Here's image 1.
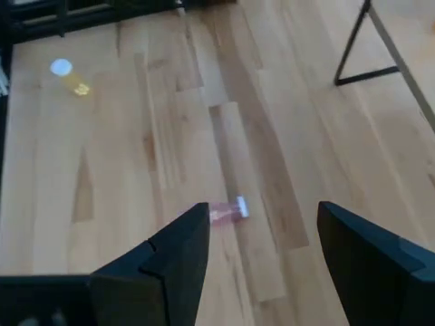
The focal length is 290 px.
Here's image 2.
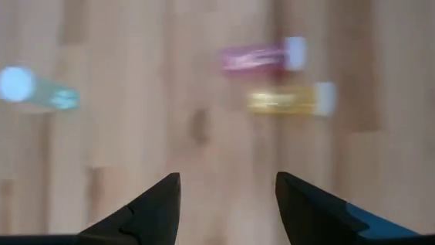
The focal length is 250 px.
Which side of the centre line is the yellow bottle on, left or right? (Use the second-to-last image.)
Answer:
left
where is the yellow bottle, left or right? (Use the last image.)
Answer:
right
